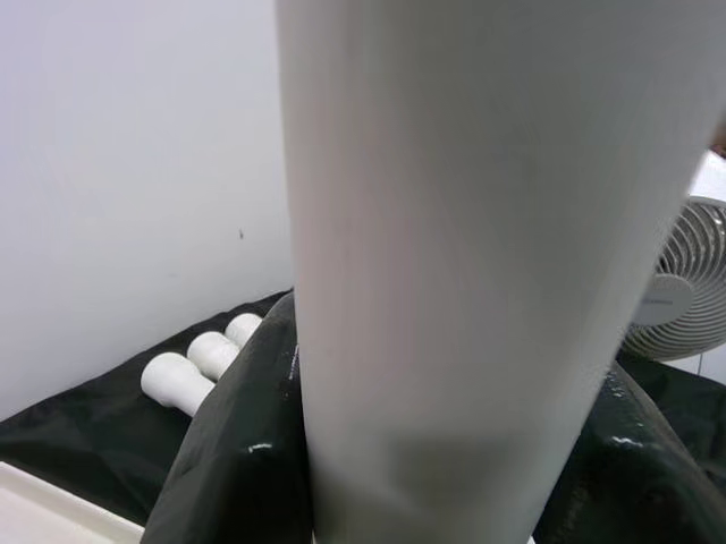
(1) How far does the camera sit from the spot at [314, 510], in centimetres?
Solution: 6.4 cm
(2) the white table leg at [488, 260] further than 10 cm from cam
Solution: no
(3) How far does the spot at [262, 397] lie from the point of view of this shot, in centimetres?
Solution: 6.0 cm
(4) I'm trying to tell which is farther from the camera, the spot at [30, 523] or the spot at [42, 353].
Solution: the spot at [42, 353]
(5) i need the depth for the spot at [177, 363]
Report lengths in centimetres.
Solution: 45.6 cm
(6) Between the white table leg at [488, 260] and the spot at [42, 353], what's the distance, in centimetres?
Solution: 50.9 cm
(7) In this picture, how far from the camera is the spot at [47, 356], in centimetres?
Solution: 43.9 cm
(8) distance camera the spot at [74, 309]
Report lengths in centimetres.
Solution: 44.7 cm
